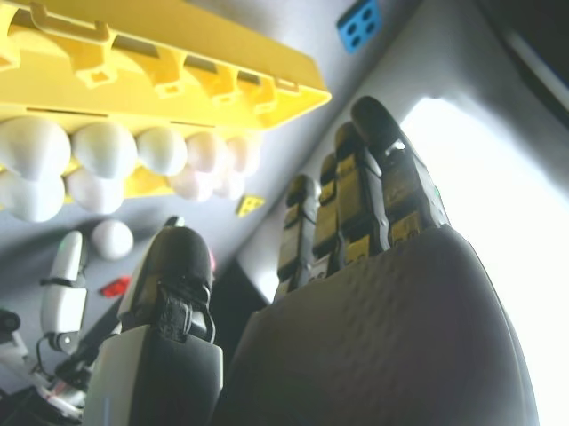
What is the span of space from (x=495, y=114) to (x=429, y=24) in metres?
0.139

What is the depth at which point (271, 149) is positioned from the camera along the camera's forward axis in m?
0.391

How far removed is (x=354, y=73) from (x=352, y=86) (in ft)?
0.072

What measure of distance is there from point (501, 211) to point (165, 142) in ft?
1.222

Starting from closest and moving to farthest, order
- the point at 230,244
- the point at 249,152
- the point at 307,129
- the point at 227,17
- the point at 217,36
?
the point at 217,36, the point at 227,17, the point at 249,152, the point at 307,129, the point at 230,244

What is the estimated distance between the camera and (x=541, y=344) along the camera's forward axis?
372 millimetres

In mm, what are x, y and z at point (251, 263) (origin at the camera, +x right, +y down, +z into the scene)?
(-110, 92, 626)

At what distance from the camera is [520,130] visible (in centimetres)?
31.6

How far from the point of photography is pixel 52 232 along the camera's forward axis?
0.278m

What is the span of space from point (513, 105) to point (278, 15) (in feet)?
0.876

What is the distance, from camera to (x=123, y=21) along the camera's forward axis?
0.389 ft

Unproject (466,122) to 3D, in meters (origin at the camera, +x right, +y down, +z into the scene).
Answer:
(0.194, -0.117, 0.339)

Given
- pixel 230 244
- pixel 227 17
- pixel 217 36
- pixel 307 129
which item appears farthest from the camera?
pixel 230 244

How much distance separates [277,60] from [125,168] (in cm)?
13.0

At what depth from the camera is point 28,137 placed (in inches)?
6.30

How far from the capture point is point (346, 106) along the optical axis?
42.2cm

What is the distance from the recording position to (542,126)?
0.305 metres

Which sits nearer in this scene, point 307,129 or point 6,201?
point 6,201

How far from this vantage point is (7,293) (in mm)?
302

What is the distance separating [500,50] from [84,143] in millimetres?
415

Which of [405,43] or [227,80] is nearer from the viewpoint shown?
[227,80]

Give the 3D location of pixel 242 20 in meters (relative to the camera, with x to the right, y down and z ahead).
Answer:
(-0.048, -0.162, 0.231)
